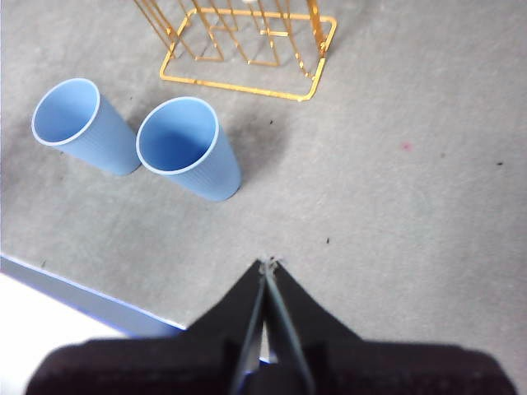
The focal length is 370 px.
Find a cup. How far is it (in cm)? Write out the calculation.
Location: (76, 121)
Edges: (78, 157), (104, 97)
Span in pixels = sqrt((104 - 78)**2 + (157 - 97)**2) = 65 px
True span ~ 7.1 cm
Depth = focal length * true span / span in pixels = 370 * 7.1 / 65 = 40.4 cm
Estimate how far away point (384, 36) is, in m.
0.46
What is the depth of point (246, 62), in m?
0.50
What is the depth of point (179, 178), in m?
0.35
